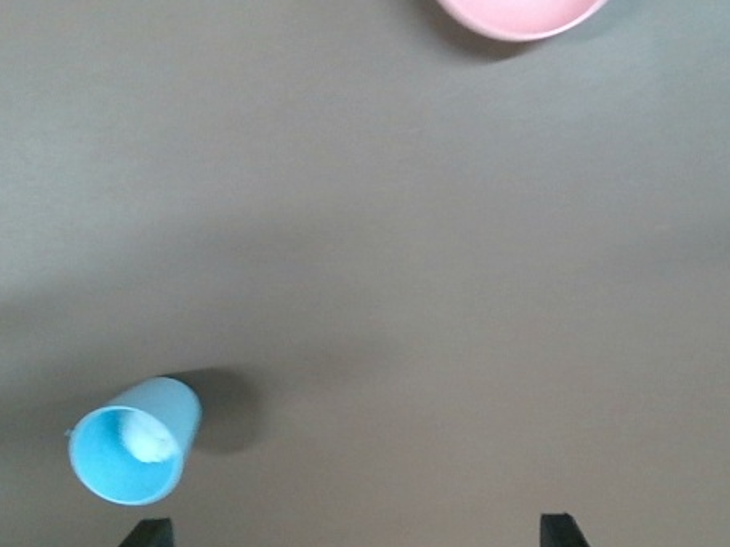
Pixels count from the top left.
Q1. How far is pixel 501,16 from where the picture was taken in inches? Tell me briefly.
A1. Maybe 16.4 inches.

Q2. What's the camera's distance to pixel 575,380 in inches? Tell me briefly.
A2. 19.6 inches from the camera.

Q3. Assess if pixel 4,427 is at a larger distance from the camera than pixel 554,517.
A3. yes

